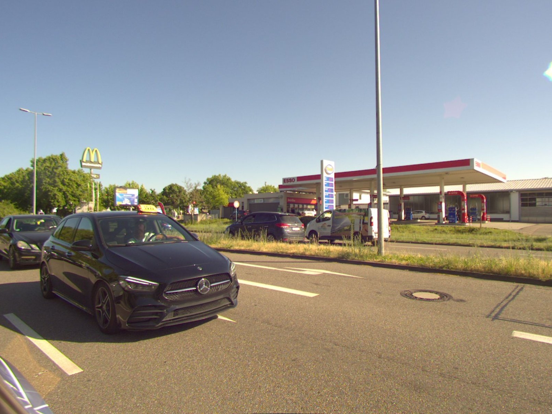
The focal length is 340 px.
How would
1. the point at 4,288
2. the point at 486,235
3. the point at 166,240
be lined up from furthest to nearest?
the point at 486,235
the point at 4,288
the point at 166,240

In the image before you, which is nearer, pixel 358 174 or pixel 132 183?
pixel 358 174

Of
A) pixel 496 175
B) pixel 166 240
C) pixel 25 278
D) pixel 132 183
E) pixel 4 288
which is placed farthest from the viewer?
pixel 132 183

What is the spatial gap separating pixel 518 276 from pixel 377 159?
174 inches

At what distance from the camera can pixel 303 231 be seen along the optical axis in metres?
14.5

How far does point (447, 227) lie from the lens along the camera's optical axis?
2930cm

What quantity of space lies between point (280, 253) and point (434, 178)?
32914mm

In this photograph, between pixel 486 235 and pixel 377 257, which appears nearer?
pixel 377 257

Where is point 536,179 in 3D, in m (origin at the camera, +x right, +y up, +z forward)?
(40.99, 4.14, 52.99)

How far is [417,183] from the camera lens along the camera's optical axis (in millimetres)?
43440

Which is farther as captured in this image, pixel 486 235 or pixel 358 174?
pixel 358 174

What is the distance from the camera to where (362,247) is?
997 centimetres

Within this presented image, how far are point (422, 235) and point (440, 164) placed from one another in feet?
35.4

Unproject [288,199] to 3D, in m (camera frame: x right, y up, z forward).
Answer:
(2.11, 1.19, 55.89)

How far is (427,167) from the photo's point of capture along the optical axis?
1297 inches

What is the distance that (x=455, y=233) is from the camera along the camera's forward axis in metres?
27.6

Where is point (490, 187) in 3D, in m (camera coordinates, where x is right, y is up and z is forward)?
(33.07, 2.88, 52.09)

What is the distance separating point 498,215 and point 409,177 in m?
21.5

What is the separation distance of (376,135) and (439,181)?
35.9m

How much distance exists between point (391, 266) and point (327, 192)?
75.2 feet

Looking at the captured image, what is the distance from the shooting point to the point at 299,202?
190 ft

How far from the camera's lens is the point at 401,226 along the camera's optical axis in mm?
16704

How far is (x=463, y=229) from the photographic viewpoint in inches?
1087
